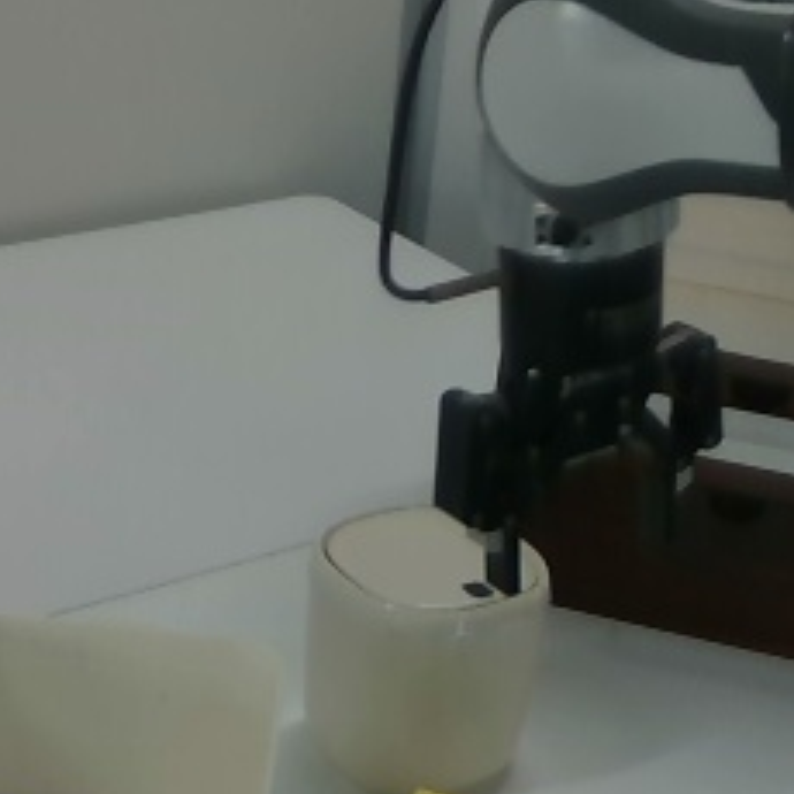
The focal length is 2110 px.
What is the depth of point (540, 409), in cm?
95.7
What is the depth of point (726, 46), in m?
0.708
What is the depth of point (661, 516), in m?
1.034
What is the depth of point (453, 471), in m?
0.972
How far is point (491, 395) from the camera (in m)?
0.953
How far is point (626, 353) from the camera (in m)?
0.933
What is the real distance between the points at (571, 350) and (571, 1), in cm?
21.4
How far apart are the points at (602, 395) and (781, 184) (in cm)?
25.8
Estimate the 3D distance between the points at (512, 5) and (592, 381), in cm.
24.0
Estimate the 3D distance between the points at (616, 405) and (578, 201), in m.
0.205
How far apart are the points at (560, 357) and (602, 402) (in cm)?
4.9
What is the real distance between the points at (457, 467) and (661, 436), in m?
0.106
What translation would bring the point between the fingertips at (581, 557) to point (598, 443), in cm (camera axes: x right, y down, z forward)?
0.4, -5.0, -4.2
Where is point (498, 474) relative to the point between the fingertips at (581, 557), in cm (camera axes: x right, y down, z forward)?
-4.3, -3.6, -4.1
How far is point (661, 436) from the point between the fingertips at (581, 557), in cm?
7.2
